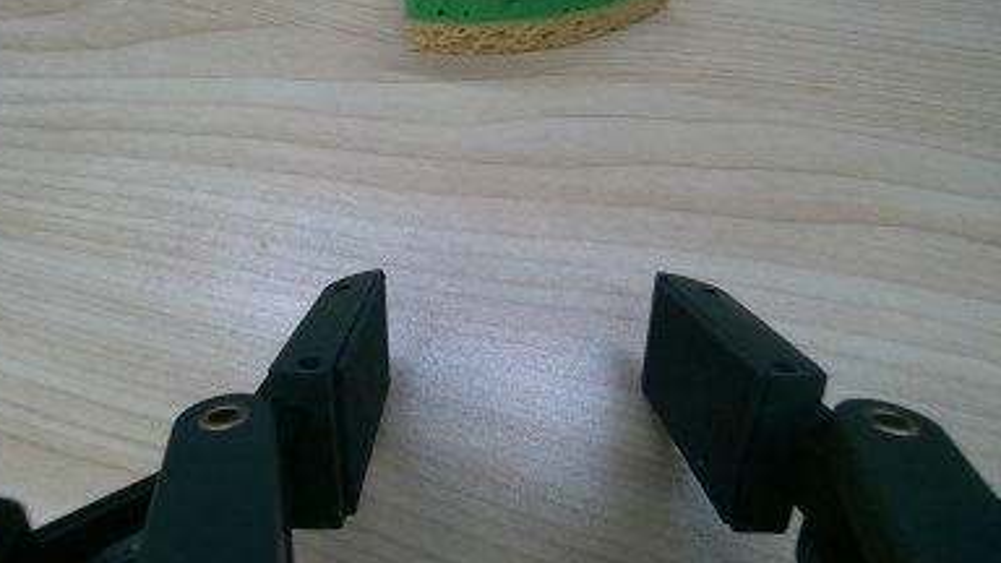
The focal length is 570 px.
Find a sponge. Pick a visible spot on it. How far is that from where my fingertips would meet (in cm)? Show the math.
Where the fingertips would meet: at (515, 329), depth ~ 11.2 cm
Sponge: at (533, 19), depth ~ 14.8 cm
Forward = object depth - fingertip depth = 14.8 - 11.2 = 3.6 cm
Right of the fingertips ~ 0.7 cm
Down from the fingertips ~ -7.9 cm
Straight-line distance = sqrt(forward**2 + right**2 + down**2) = sqrt(3.6**2 + 0.7**2 + (-7.9)**2) = 8.7 cm
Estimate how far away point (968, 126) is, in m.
0.144
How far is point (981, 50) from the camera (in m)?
0.159
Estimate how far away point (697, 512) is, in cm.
9.8
